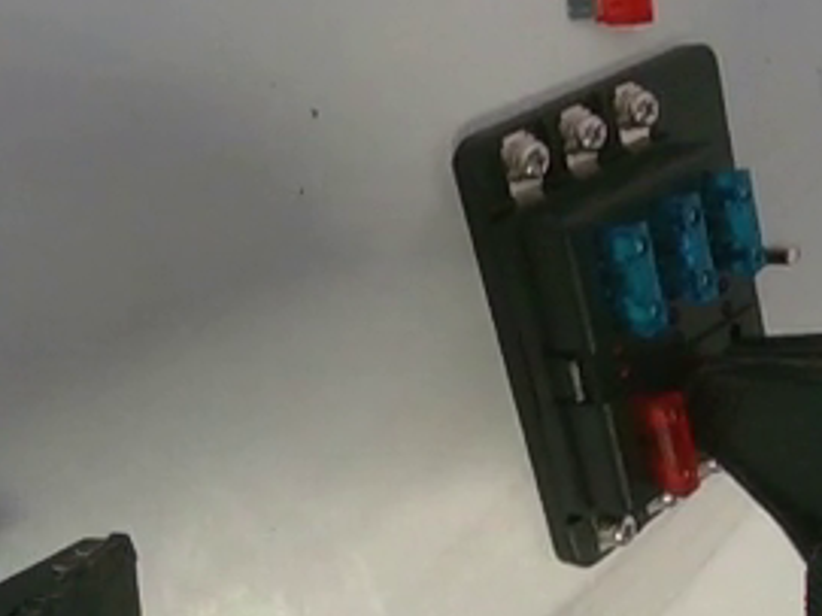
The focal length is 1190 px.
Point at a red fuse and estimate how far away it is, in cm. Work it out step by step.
Pixel: (662, 411)
Edge pixels: (657, 396), (681, 496)
Size in the image = √((681 − 657)² + (496 − 396)²) = 103 px
Real size ≈ 1.9 cm
Distance from the camera = focal length × real size ÷ size in the image = 1190 × 1.9 ÷ 103 = 22.0 cm
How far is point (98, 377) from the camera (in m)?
0.164
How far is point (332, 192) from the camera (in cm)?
18.6
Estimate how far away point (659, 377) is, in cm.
21.1
